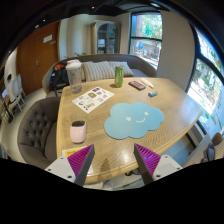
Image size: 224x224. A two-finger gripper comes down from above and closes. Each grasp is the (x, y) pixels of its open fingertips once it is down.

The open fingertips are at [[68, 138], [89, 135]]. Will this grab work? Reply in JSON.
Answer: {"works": true}

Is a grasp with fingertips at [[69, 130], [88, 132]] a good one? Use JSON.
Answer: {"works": true}

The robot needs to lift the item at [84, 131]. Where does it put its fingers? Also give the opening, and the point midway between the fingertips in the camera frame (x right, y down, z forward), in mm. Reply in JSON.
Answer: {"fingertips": [[69, 132], [88, 132]], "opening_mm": 82, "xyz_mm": [-132, 81, 320]}

